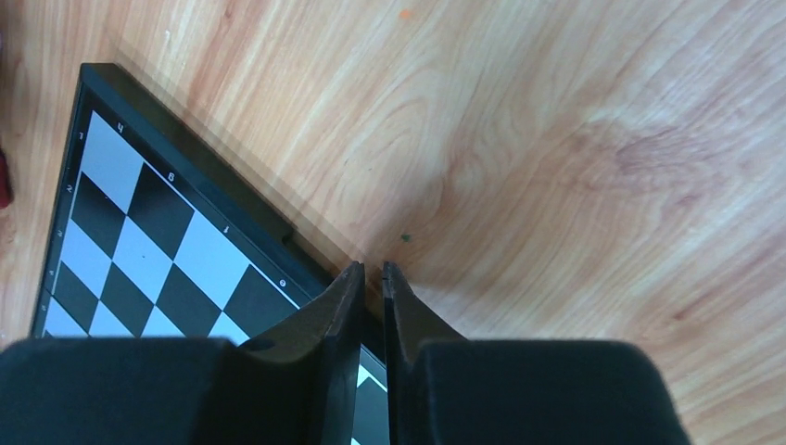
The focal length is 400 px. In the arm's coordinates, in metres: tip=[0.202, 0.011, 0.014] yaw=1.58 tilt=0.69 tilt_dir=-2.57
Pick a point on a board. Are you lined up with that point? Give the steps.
Board: pixel (159, 271)
Where the gripper would land if lowered vertically: (379, 267)
Gap right in the picture ≈ -0.110 m
Gap up in the picture ≈ -0.016 m
Picture right, in the arm's axes = (cos(yaw), sin(yaw)) = (cos(1.58), sin(1.58)) = (-0.009, 1.000)
Picture up, in the arm's axes = (-sin(yaw), cos(yaw)) = (-1.000, -0.009)
Move = gap right × picture right + gap up × picture up = -0.110 × (-0.009, 1.000) + (-0.016) × (-1.000, -0.009) = (0.017, -0.110) m
Goal = tip + move = (0.202, 0.011) + (0.017, -0.110) = (0.219, -0.099) m
Distance to move = √(0.017² + (-0.110)²) = 0.111 m
Lined up (within 0.02 m)? 0.111 ≥ 0.02, so no
